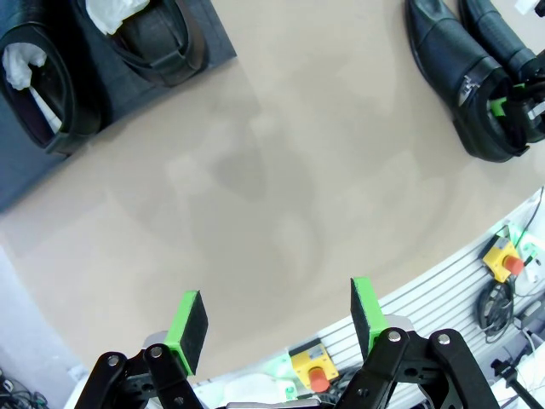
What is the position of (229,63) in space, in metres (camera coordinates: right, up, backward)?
(-0.056, 0.179, -0.347)

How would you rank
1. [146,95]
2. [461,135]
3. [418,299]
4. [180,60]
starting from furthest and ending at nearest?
[418,299]
[461,135]
[146,95]
[180,60]

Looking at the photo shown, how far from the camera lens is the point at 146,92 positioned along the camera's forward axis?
0.288 m

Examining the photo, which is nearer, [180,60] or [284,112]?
[180,60]

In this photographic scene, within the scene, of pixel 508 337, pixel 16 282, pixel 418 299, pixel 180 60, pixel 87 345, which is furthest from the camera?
pixel 16 282

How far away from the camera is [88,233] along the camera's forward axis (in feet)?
1.235

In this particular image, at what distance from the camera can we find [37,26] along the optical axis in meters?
0.165

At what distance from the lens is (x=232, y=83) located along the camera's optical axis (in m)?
0.353

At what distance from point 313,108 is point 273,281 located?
0.770 feet

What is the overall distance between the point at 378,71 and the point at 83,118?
0.350 meters

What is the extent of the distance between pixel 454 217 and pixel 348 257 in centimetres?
18.3

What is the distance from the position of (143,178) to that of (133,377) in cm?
31.9

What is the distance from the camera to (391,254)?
0.426 m

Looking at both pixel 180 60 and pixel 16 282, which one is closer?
pixel 180 60

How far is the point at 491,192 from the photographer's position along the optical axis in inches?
16.66

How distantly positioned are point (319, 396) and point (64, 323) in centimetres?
53.7

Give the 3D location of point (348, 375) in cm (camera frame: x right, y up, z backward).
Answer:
(16.5, -37.4, -61.7)

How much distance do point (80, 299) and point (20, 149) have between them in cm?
24.3

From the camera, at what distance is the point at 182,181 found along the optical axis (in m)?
0.375

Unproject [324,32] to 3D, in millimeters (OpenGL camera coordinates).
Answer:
(63, 226, -348)

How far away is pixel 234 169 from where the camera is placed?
378mm

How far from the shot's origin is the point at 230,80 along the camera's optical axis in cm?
35.3
